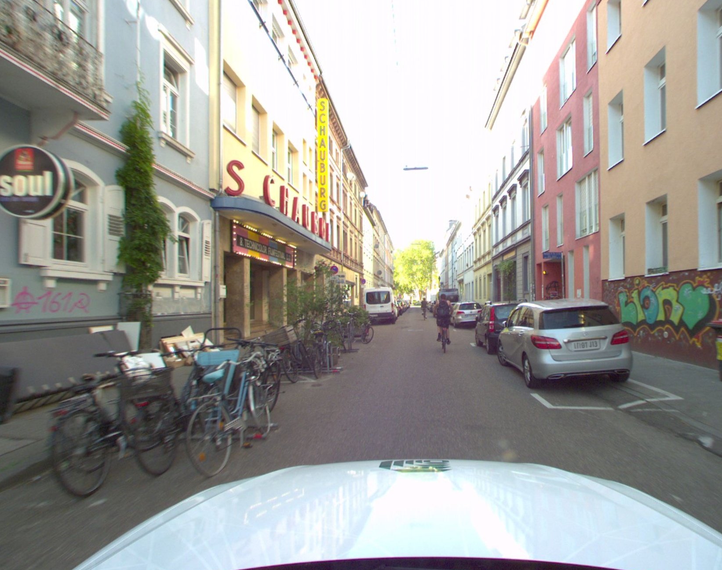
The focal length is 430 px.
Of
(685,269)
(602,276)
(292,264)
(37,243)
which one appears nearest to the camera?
(37,243)

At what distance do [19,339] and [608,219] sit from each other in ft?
45.0

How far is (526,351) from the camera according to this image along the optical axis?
7.46 m

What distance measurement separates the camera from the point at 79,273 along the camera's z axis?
26.4 feet

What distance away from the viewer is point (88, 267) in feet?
28.2

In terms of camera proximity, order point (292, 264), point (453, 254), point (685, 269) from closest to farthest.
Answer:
1. point (685, 269)
2. point (292, 264)
3. point (453, 254)

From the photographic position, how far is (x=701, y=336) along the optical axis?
309 inches

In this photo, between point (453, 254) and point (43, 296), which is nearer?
point (43, 296)

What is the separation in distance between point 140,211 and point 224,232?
442cm

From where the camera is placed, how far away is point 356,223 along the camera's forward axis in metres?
43.4

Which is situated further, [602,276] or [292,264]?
[292,264]

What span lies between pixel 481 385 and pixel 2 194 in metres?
7.71

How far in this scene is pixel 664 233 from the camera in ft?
31.7

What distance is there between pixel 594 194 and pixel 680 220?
5469mm

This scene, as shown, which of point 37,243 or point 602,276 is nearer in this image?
point 37,243

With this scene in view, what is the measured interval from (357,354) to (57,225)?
7429 millimetres

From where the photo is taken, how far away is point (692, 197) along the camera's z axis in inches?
320

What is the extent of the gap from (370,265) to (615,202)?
4390 cm

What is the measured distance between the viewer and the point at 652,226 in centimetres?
993

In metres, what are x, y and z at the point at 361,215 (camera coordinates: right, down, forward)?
(0.38, -7.31, 46.00)

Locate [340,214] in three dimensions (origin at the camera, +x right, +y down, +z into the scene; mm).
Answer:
(-1364, -5400, 34071)

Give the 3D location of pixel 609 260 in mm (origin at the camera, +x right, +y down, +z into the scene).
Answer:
(7444, -710, 11938)

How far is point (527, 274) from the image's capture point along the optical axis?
74.1 ft
